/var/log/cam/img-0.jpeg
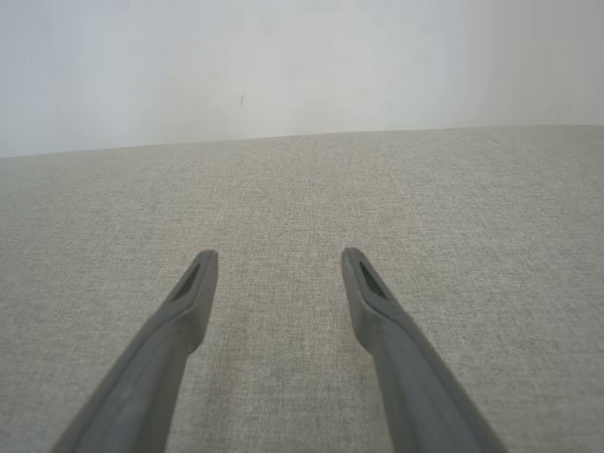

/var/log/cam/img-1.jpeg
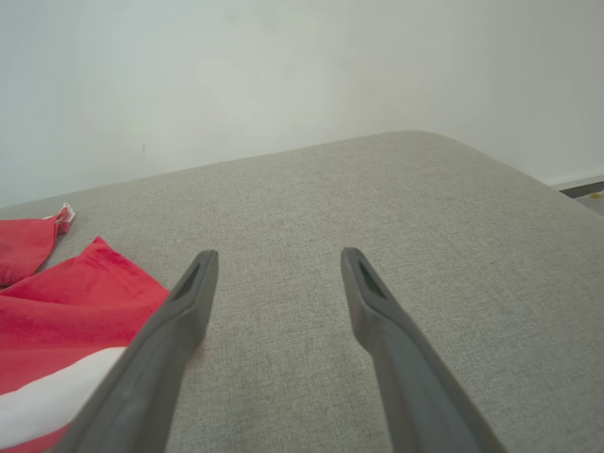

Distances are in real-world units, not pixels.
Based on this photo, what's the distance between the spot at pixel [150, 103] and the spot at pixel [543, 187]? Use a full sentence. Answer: The distance of the spot at pixel [150, 103] from the spot at pixel [543, 187] is about 586mm.
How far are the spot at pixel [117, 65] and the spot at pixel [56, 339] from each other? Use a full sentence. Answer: The distance separating the spot at pixel [117, 65] and the spot at pixel [56, 339] is roughly 493mm.
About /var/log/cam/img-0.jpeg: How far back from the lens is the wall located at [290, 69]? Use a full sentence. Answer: The wall located at [290, 69] has a depth from the camera of 460mm.
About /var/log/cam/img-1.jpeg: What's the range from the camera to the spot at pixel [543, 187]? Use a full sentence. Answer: The camera is separated from the spot at pixel [543, 187] by 314mm.
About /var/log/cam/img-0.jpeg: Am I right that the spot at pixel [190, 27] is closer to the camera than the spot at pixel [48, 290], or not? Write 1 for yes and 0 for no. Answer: 0
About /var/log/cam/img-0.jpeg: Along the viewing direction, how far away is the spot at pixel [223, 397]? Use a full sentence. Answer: The camera is separated from the spot at pixel [223, 397] by 111mm.
